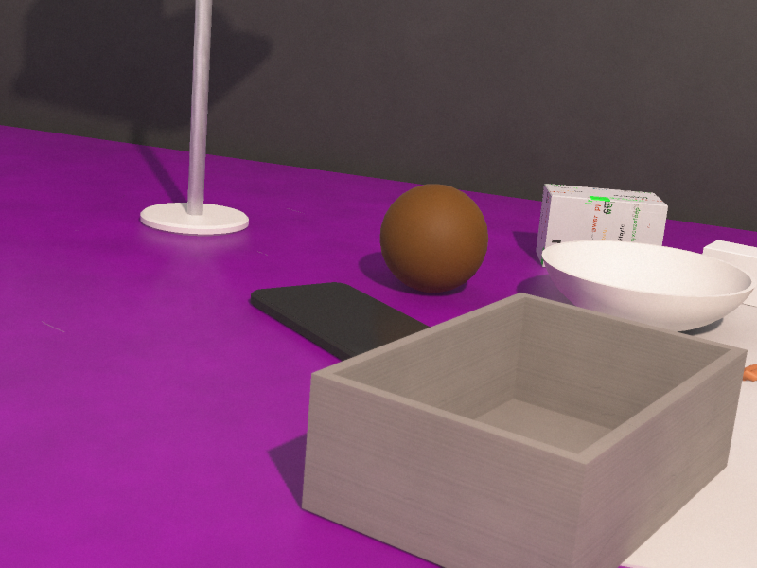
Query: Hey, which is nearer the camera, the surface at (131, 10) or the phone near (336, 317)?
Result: The phone near (336, 317).
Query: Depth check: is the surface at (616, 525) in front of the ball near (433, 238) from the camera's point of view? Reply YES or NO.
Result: YES
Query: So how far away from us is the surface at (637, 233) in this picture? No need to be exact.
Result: Around 0.86 metres.
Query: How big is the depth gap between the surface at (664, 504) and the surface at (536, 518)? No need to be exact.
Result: My estimate is 0.07 metres.
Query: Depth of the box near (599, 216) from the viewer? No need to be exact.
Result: I'd estimate 0.86 metres.
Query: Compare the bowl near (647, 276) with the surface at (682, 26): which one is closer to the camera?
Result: The bowl near (647, 276) is nearer the lens.
